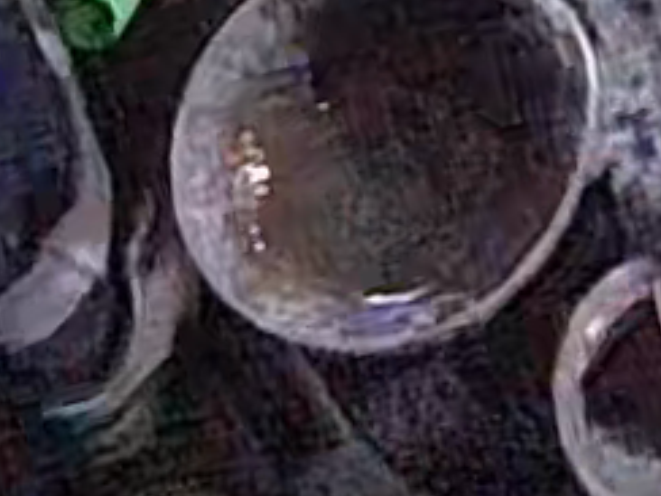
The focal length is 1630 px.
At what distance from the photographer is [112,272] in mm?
804

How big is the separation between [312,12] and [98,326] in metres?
0.351

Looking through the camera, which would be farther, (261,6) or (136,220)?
(136,220)

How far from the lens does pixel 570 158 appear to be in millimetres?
479

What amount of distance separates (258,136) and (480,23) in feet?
0.257

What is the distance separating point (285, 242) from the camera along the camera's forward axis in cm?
51.4

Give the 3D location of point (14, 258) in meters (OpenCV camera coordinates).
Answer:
(-0.146, 0.005, 0.748)

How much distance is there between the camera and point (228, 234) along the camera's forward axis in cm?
49.7

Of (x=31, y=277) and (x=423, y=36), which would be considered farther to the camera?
(x=31, y=277)

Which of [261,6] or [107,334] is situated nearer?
[261,6]

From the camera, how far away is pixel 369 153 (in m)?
0.504

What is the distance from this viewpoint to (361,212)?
1.672 ft

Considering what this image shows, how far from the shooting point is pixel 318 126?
50.6cm

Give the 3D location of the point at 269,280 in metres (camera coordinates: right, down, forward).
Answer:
(-0.019, 0.010, 0.506)

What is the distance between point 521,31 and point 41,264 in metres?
0.348

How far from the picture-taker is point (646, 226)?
0.480 m

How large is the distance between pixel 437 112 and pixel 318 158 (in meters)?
0.041

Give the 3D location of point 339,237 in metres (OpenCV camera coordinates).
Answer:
(0.003, -0.003, 0.511)

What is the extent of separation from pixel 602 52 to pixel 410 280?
9.1cm

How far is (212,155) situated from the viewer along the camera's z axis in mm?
490

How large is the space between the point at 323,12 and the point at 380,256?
77 millimetres
